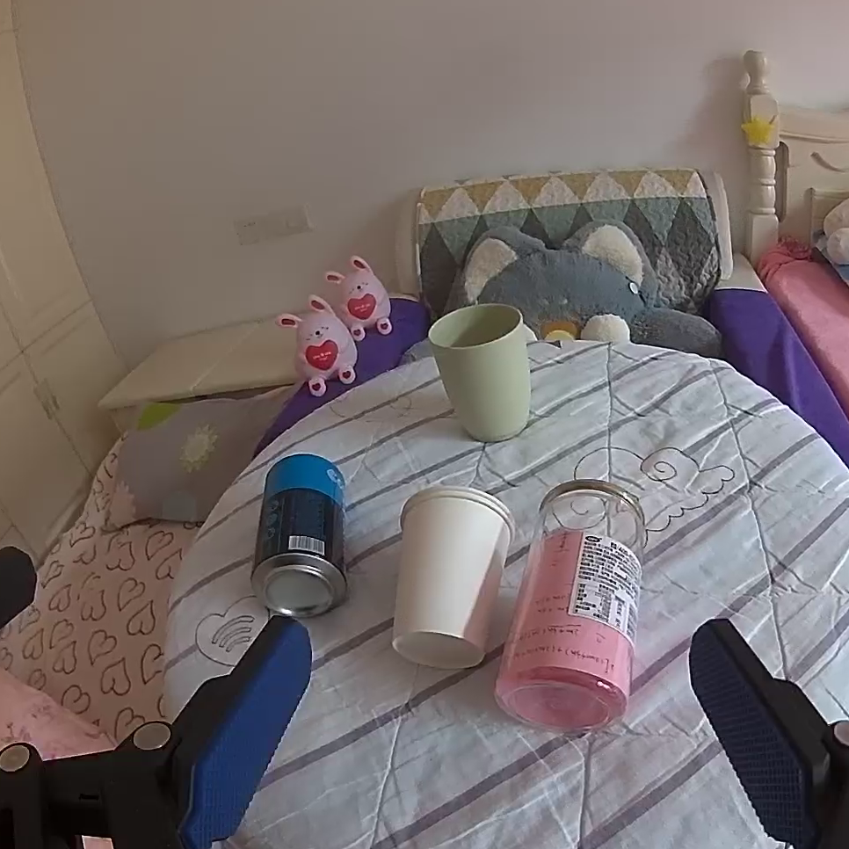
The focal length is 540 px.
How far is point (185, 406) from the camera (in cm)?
127.3
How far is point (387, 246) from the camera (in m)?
1.384
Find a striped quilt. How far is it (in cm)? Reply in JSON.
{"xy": [485, 845], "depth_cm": 22.8}
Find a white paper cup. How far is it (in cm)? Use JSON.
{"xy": [455, 532], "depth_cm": 31.8}
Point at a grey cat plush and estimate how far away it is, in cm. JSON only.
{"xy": [592, 286], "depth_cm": 100.4}
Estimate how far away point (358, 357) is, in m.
0.978
